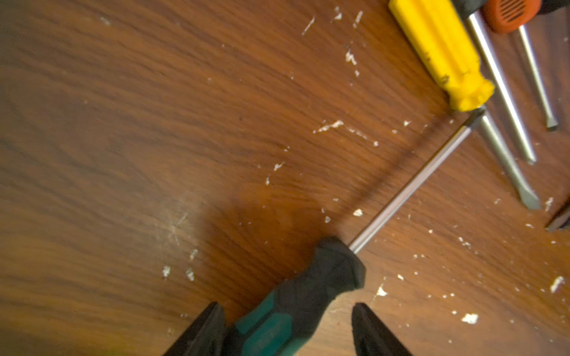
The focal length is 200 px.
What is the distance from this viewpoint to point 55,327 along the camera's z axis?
9.3 centimetres

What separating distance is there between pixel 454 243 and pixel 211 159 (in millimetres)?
159

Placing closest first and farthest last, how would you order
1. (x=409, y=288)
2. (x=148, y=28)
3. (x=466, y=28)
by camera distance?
1. (x=148, y=28)
2. (x=466, y=28)
3. (x=409, y=288)

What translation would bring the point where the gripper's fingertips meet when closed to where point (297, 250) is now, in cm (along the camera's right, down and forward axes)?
(0.6, -2.0, 1.6)

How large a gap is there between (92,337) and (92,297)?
20 millimetres

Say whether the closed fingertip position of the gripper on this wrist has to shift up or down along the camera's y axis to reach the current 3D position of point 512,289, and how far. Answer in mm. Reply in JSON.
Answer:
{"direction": "down", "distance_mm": 19}

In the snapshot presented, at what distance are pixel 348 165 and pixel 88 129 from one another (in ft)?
0.392

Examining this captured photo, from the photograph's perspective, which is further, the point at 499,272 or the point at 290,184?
the point at 499,272

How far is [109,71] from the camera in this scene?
0.081 m

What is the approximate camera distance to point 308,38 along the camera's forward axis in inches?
3.70

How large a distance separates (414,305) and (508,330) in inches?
3.92

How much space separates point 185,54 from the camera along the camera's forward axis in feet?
0.280

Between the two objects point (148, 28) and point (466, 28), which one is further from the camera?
point (466, 28)

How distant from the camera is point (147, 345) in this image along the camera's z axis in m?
0.103

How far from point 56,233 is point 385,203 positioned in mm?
161

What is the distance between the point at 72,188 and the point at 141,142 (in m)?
0.034

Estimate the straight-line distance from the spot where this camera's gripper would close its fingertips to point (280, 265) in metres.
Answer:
0.020

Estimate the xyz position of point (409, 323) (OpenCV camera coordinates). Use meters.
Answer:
(0.085, 0.084, 0.137)

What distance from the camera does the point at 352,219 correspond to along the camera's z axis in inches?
4.52

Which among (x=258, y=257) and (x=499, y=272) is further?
(x=499, y=272)

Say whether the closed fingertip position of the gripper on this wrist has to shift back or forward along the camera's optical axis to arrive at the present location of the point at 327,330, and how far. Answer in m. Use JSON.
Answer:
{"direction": "forward", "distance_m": 0.029}

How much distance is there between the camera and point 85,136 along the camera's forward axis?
8.3 cm

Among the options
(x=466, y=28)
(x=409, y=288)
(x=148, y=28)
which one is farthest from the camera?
(x=409, y=288)

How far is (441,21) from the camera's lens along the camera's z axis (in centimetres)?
9.1

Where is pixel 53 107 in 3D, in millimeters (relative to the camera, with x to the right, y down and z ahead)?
(-92, -32, 80)

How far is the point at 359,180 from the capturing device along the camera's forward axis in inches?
4.39

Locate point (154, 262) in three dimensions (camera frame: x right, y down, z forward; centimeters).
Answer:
(-6.4, 3.2, 9.7)
